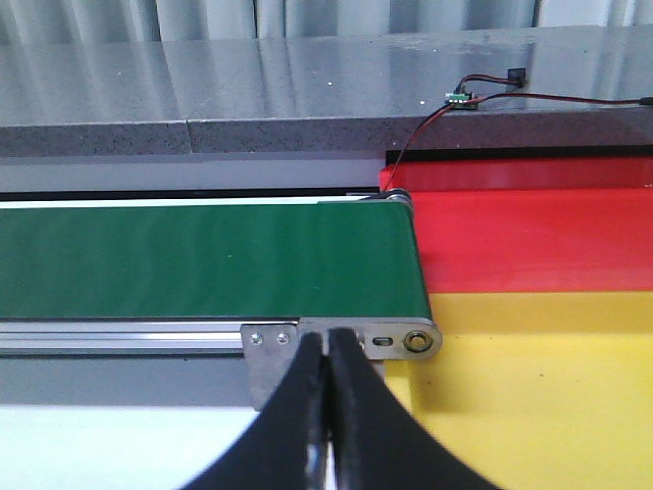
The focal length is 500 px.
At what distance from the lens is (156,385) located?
34.5 centimetres

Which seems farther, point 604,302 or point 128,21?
point 128,21

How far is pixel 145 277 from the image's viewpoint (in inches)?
13.21

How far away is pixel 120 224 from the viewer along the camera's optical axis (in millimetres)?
405

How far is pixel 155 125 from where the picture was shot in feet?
1.85

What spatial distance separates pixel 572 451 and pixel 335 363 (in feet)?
0.82

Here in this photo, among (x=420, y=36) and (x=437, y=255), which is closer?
(x=437, y=255)

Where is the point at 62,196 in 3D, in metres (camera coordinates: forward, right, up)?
(0.637, -0.327, 0.046)

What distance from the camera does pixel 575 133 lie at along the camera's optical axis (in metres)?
0.53

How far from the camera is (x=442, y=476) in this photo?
0.06m

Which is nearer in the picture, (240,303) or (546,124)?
(240,303)

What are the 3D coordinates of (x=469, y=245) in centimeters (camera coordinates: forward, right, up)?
(47.6, 13.9, -1.2)

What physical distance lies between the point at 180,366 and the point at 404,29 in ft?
3.12

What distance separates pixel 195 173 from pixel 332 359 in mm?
543

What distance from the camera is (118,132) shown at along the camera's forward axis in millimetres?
571

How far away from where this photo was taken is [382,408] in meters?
0.08

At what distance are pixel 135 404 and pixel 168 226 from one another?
0.14 metres
